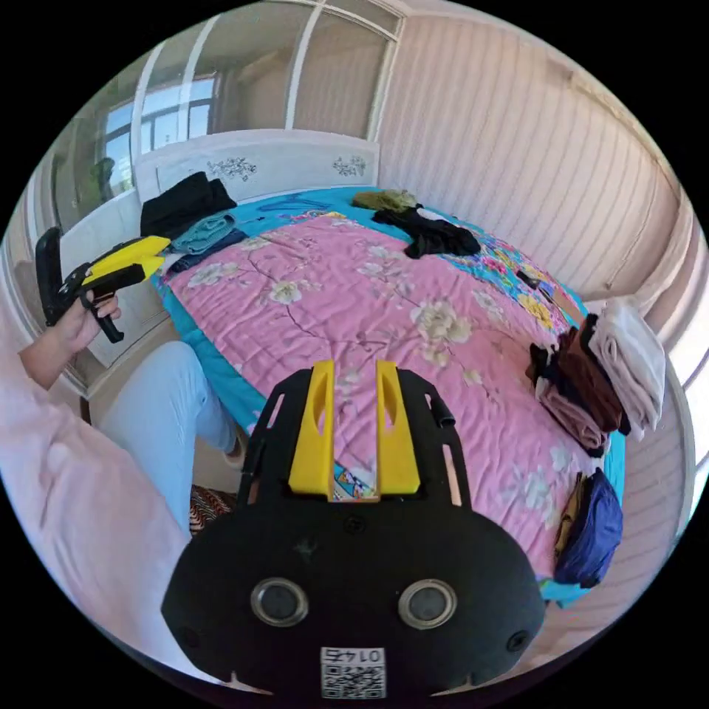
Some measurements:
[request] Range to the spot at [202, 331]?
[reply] Somewhere near 42.5 centimeters.
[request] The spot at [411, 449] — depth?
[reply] About 6.9 centimeters.
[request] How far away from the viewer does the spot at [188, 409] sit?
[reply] Its depth is about 32.8 centimeters.
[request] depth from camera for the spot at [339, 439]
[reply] Around 32.3 centimeters.
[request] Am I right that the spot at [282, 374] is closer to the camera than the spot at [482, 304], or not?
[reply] yes
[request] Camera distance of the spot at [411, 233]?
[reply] The depth is 86.7 centimeters.
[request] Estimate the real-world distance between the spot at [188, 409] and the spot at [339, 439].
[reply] approx 31.0 centimeters
